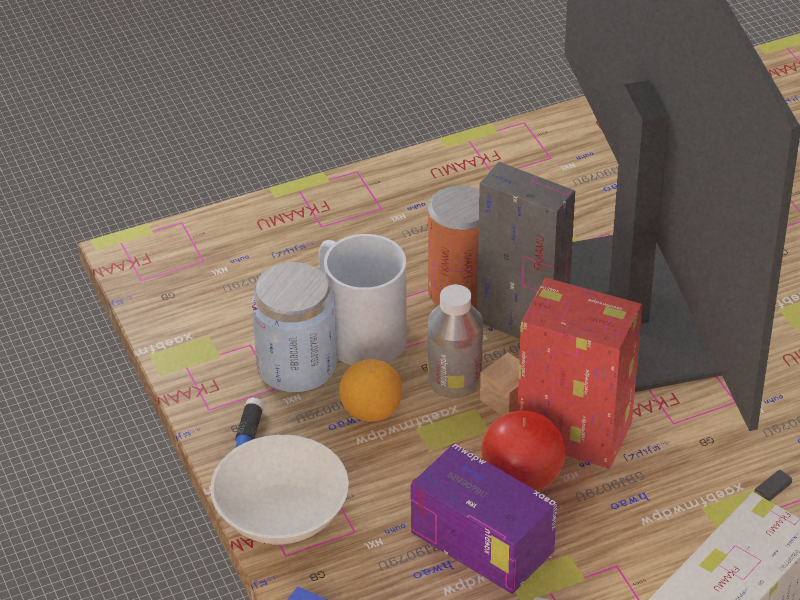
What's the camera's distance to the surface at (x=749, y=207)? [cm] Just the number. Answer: 197
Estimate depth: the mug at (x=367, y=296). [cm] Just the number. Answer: 224
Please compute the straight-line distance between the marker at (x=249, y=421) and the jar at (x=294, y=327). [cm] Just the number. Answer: 10
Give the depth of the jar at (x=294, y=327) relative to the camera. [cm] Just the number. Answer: 221
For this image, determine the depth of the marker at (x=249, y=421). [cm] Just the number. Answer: 223
